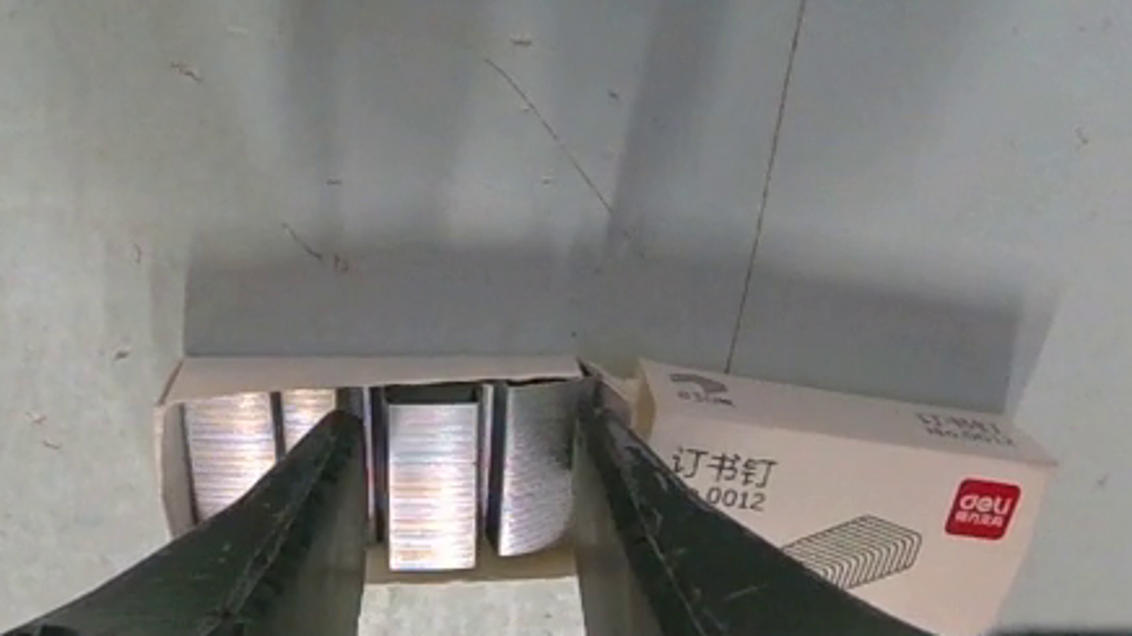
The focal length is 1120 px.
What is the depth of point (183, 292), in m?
0.150
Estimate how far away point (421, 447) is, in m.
0.148
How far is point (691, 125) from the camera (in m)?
0.141
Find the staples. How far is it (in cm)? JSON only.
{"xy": [432, 489], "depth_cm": 15.0}
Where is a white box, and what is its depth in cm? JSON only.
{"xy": [842, 504], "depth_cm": 14.9}
